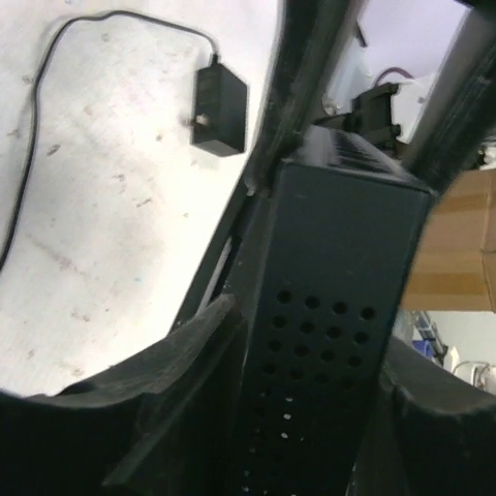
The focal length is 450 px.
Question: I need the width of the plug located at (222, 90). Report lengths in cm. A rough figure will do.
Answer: 5

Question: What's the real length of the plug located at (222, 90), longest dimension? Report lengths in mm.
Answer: 82

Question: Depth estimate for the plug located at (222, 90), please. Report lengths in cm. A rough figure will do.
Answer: 41

